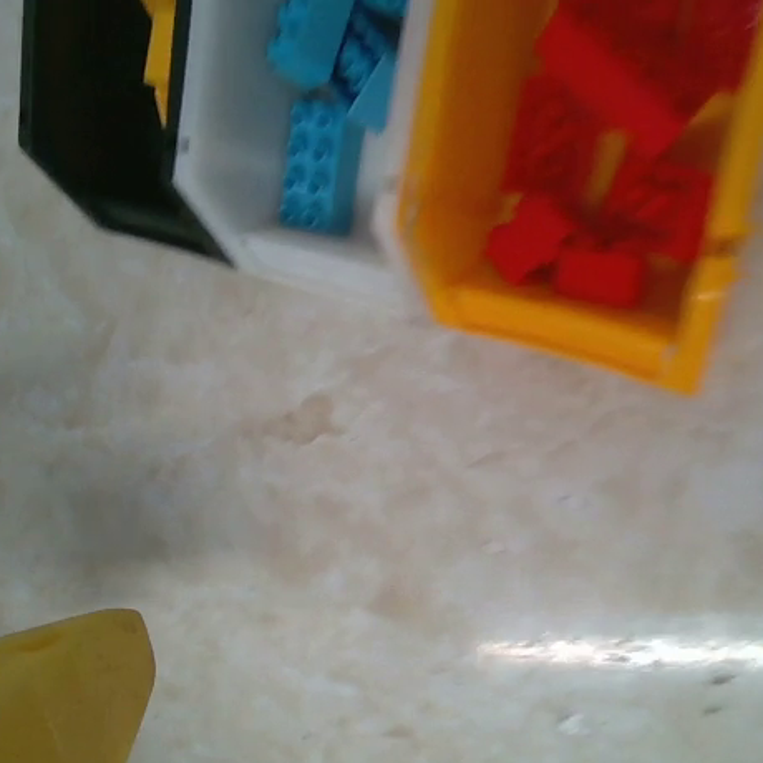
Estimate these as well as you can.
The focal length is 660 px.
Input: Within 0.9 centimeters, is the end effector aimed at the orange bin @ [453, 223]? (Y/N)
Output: N
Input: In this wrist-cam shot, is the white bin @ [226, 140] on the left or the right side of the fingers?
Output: The white bin @ [226, 140] is positioned to the gripper's left.
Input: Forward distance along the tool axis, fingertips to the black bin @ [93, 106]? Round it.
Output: To be level with the black bin @ [93, 106], the gripper must still advance 33 centimeters.
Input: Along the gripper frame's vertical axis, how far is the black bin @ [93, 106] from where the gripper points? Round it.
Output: The up/down offset of the black bin @ [93, 106] from the tool axis, in the gripper's own frame, is 6 centimeters up.
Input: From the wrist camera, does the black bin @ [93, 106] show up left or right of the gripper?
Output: In the photo, the black bin @ [93, 106] is found to the left of the gripper.
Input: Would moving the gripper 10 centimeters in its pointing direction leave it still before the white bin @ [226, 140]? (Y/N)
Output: Y
